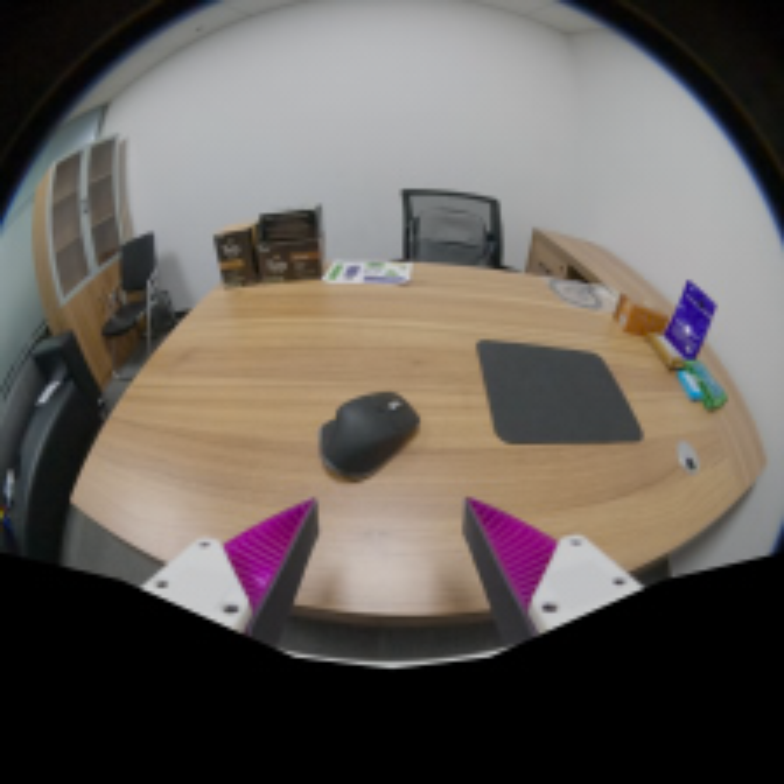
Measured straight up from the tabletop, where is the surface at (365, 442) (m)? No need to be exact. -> 0.04 m
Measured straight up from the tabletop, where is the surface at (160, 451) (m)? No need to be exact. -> 0.00 m
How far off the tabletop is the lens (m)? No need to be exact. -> 0.28 m
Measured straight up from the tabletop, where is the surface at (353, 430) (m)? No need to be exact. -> 0.04 m
